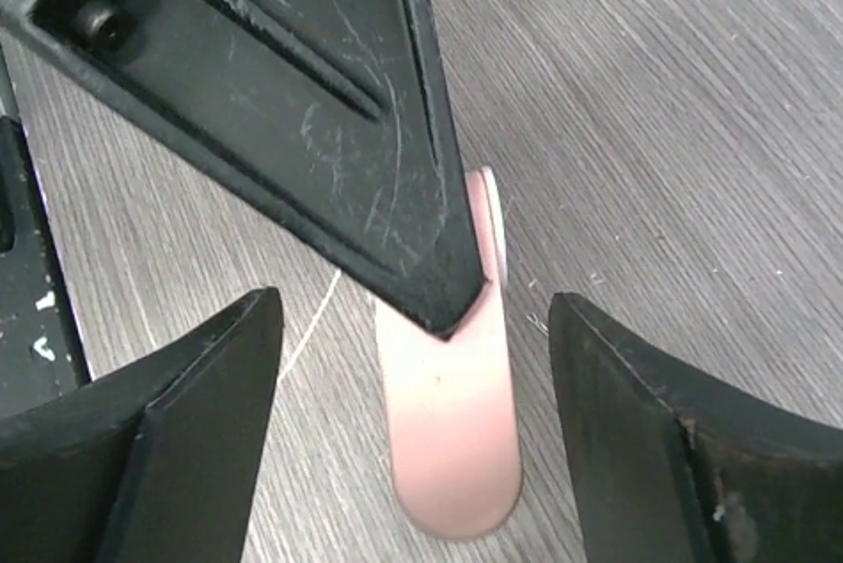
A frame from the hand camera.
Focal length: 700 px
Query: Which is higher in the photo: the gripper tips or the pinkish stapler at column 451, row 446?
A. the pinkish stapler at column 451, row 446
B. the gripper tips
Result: B.
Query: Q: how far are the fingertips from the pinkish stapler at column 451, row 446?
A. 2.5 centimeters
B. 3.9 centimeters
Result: B.
